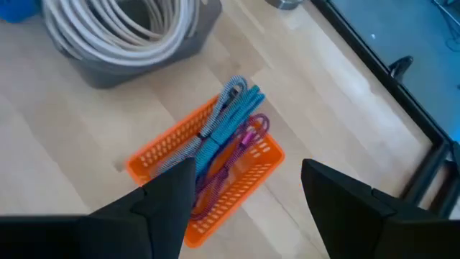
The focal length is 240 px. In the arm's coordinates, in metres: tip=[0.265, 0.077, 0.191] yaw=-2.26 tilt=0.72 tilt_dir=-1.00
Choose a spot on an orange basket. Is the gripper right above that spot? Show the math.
Orange basket: pixel (253, 168)
Spot straight below the gripper: (195, 192)
Offset right in the image ≈ 0.073 m
Offset up in the image ≈ 0.031 m
Image right, in the arm's axes = (cos(yaw), sin(yaw)) = (cos(-2.26), sin(-2.26)) = (-0.636, -0.772)
Image up, in the arm's axes = (-sin(yaw), cos(yaw)) = (0.772, -0.636)
Move = offset right * image right + offset up * image up = 0.073 * (-0.636, -0.772) + 0.031 * (0.772, -0.636) = (-0.022, -0.076) m
Target = tip + move = (0.265, 0.077) + (-0.022, -0.076) = (0.243, 0.001) m
Distance to move = sqrt((-0.022)^2 + (-0.076)^2) = 0.079 m
Lined up (within 0.02 m)? 0.079 >= 0.02, so no
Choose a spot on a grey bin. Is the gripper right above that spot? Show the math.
Grey bin: pixel (104, 75)
Spot straight below the gripper: (195, 192)
Offset right in the image ≈ -0.123 m
Offset up in the image ≈ 0.136 m
Image right, in the arm's axes = (cos(yaw), sin(yaw)) = (cos(-2.26), sin(-2.26)) = (-0.636, -0.772)
Image up, in the arm's axes = (-sin(yaw), cos(yaw)) = (0.772, -0.636)
Move = offset right * image right + offset up * image up = -0.123 * (-0.636, -0.772) + 0.136 * (0.772, -0.636) = (0.183, 0.008) m
Target = tip + move = (0.265, 0.077) + (0.183, 0.008) = (0.448, 0.085) m
Distance to move = sqrt(0.183^2 + 0.008^2) = 0.183 m
Lined up (within 0.02 m)? 0.183 >= 0.02, so no
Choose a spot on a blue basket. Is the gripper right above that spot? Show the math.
Blue basket: pixel (15, 13)
Spot straight below the gripper: (195, 192)
Offset right in the image ≈ -0.218 m
Offset up in the image ≈ 0.189 m
Image right, in the arm's axes = (cos(yaw), sin(yaw)) = (cos(-2.26), sin(-2.26)) = (-0.636, -0.772)
Image up, in the arm's axes = (-sin(yaw), cos(yaw)) = (0.772, -0.636)
Move = offset right * image right + offset up * image up = -0.218 * (-0.636, -0.772) + 0.189 * (0.772, -0.636) = (0.285, 0.048) m
Target = tip + move = (0.265, 0.077) + (0.285, 0.048) = (0.550, 0.125) m
Distance to move = sqrt(0.285^2 + 0.048^2) = 0.289 m
Lined up (within 0.02 m)? 0.289 >= 0.02, so no
